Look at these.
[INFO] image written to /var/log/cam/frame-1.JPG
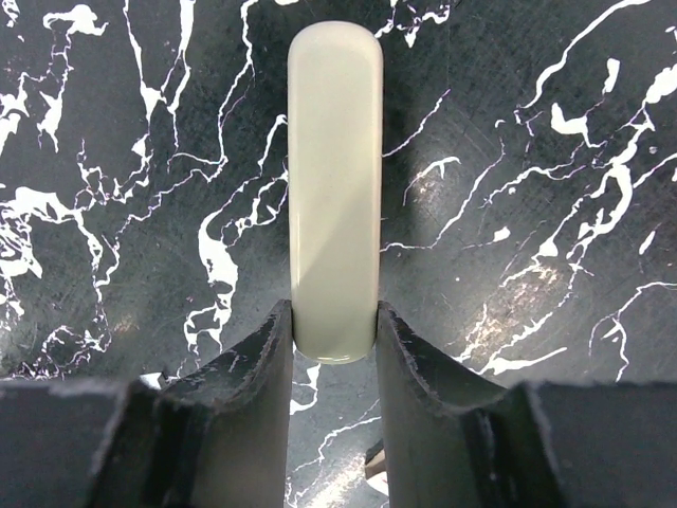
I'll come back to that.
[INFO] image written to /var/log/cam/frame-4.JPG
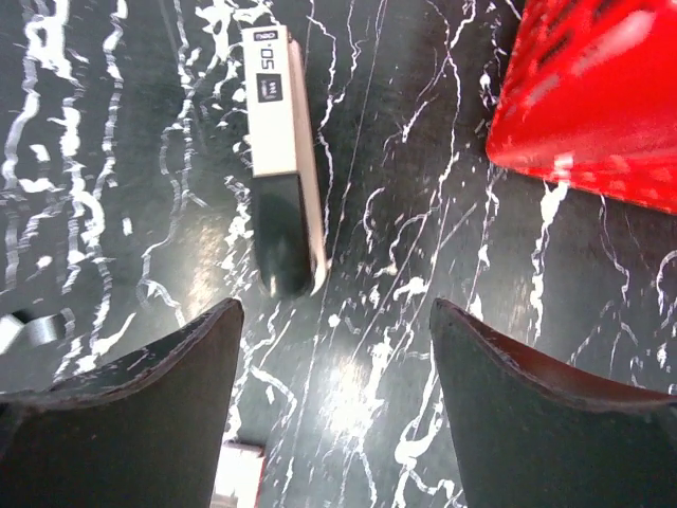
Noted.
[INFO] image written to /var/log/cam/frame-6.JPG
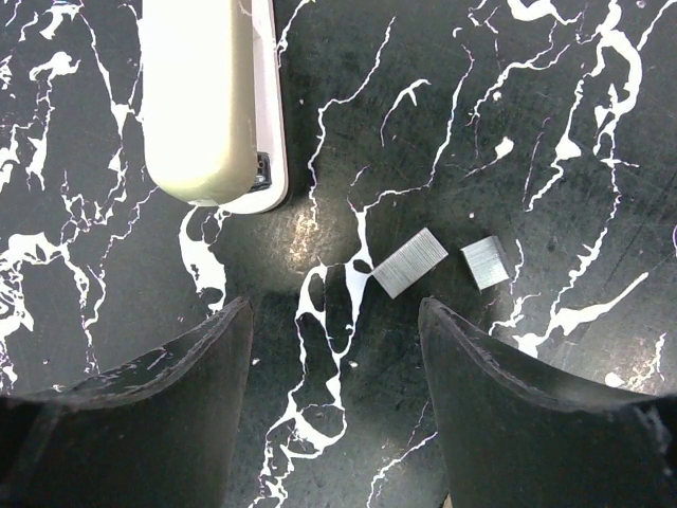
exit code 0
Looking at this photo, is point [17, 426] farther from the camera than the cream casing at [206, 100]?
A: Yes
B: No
B
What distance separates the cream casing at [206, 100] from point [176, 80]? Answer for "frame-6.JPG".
0.011m
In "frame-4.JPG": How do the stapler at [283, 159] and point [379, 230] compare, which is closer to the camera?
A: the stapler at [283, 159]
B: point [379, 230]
A
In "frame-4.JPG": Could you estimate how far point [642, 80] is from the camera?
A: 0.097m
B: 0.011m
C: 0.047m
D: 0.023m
A
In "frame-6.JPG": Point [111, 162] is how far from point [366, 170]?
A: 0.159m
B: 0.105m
B
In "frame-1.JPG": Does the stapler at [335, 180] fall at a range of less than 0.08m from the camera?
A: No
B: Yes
A
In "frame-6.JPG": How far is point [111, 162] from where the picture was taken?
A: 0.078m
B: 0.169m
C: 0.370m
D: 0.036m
B
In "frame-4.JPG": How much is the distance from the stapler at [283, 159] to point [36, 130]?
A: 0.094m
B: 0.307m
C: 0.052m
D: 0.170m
D
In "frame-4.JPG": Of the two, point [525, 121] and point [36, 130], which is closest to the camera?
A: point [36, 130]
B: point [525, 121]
B
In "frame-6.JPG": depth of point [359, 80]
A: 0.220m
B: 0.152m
B
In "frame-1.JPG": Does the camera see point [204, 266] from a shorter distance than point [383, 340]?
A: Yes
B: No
B
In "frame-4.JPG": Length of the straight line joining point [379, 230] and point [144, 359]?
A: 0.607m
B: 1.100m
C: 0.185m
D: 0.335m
C
